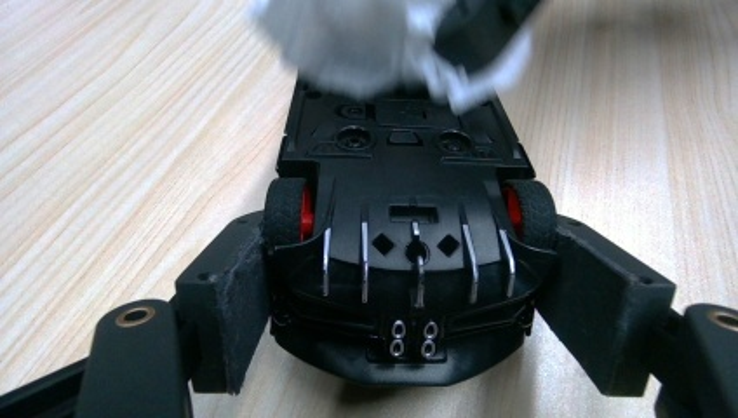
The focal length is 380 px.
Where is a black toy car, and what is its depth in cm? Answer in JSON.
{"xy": [408, 201], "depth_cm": 7.8}
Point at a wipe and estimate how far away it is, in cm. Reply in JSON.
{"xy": [354, 44], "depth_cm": 10.7}
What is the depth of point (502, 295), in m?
0.073
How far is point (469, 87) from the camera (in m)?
0.100
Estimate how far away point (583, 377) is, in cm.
10.3
